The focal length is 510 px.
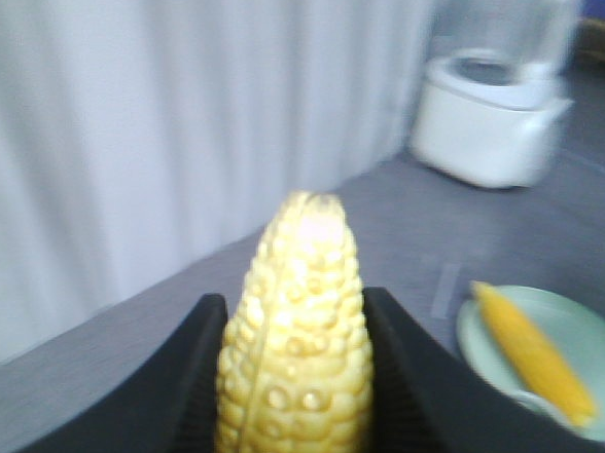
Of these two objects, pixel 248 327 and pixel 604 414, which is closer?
pixel 248 327

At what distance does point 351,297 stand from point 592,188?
970 millimetres

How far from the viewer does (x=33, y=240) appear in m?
0.52

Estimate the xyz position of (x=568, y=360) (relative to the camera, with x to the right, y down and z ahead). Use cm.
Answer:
(32.1, 16.1, 63.9)

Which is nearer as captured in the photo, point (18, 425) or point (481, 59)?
point (18, 425)

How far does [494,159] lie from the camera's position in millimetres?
832

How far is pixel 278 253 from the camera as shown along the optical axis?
0.333 feet

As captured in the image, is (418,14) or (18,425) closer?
(18,425)

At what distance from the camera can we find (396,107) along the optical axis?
0.89 meters

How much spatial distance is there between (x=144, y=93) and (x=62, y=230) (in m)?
0.17

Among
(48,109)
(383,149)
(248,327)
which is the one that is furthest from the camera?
(383,149)

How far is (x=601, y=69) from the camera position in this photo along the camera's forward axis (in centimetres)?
126.8

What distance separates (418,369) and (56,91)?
1.517ft

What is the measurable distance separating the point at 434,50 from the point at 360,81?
0.505 ft

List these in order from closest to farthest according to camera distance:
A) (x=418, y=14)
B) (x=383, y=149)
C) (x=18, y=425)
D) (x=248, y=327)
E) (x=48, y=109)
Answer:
1. (x=248, y=327)
2. (x=48, y=109)
3. (x=18, y=425)
4. (x=418, y=14)
5. (x=383, y=149)

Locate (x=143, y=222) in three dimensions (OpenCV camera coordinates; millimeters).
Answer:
(-189, -5, 606)

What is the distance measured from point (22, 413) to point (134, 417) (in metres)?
0.57

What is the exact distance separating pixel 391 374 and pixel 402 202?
0.80 metres

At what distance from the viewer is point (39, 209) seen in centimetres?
51.3

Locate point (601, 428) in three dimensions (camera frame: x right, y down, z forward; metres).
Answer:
(0.312, 0.211, 0.554)

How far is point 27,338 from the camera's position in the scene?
0.59 metres

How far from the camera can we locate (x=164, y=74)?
1.697 ft

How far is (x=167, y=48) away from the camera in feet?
1.65
